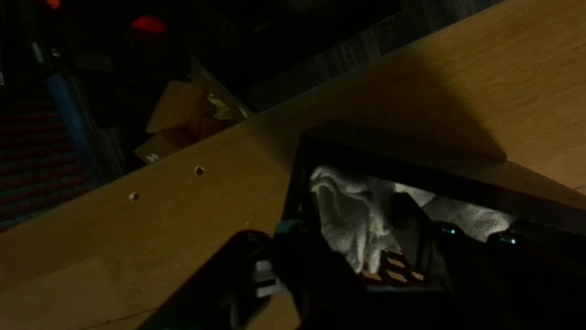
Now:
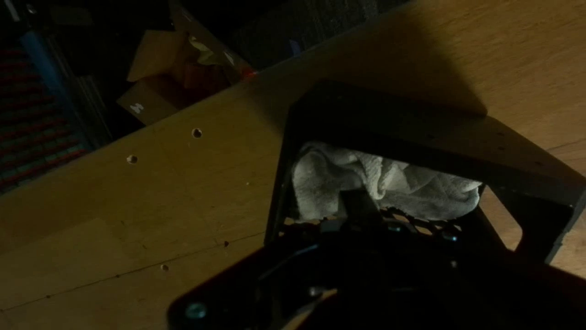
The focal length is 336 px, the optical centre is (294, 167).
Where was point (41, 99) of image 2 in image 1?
[63, 148]
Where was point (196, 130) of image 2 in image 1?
[198, 167]
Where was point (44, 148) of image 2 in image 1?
[59, 195]
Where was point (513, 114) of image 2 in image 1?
[520, 154]
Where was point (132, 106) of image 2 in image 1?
[148, 156]
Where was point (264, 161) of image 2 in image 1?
[265, 200]
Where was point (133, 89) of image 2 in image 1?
[151, 140]
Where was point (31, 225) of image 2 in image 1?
[28, 264]
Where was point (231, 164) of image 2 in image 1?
[232, 203]
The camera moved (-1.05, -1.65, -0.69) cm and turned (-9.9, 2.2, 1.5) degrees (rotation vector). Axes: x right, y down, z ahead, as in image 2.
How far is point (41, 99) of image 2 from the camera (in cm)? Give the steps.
Match in image 1: (63, 148)
Lens distortion: small
Corrected for the turn = (63, 148) rotated by (9.9, -2.2, -1.5) degrees = (36, 94)
Parallax in x = 36 - 41 = -5 px, too small to triangulate
Estimated depth ≈ 118.4 cm
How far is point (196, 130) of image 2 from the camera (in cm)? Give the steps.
Match in image 1: (198, 167)
Lens distortion: small
Corrected for the turn = (198, 167) rotated by (9.9, -2.2, -1.5) degrees = (182, 111)
Parallax in y = 111 - 130 = -19 px
Pixels from centre = 111 - 167 = -56 px
Depth = (focal length * move down - pixels from centre * move ahead) / parallax = (336 * (-1.65) - (-56) * (-0.69)) / (-19) = (-554.4 - 38.64) / (-19) = -593.04 / (-19) = 31.2 cm
